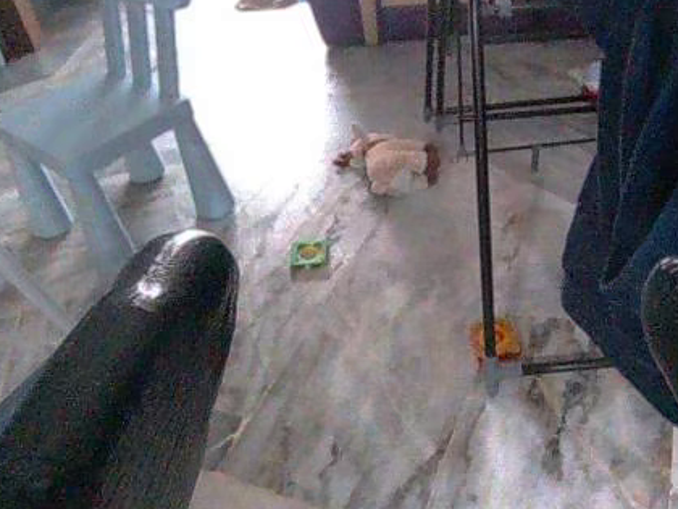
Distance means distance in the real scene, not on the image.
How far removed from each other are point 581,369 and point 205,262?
0.964 metres

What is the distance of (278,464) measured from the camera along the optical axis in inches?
36.44

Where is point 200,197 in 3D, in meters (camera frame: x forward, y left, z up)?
(1.321, 0.267, 0.112)

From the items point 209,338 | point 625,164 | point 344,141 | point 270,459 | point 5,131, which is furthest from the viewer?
point 344,141

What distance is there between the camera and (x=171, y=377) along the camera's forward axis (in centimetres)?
7.7

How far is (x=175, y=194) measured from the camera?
1.427 m

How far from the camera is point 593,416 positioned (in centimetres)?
91.0

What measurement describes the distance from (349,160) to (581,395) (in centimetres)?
70.7

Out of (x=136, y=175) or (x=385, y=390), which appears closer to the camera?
(x=385, y=390)

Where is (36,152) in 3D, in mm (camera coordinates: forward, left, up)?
(1142, 499, 171)

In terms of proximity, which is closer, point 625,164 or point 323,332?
point 625,164

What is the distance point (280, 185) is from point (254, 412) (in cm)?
55.6

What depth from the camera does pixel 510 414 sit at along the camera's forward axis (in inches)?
36.50

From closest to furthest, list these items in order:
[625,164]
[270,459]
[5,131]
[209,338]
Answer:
[209,338] → [625,164] → [270,459] → [5,131]

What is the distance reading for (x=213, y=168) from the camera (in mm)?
1299

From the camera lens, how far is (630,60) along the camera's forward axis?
1.266ft

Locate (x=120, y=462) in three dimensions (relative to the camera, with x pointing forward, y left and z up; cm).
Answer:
(6.6, 2.1, -2.0)

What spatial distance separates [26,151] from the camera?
117.1 cm

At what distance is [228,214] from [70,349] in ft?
4.235

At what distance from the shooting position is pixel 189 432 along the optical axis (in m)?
0.085

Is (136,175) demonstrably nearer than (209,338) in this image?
No

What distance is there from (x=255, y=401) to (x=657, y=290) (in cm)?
94.7
